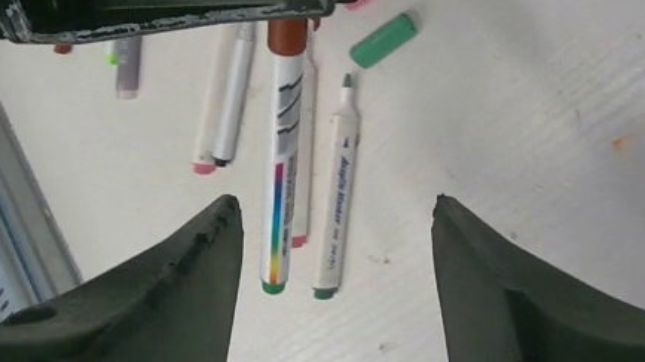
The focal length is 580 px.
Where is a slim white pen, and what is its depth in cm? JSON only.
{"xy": [347, 120], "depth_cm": 27.6}
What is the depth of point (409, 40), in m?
0.27
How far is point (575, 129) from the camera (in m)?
0.23
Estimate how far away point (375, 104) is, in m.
0.28
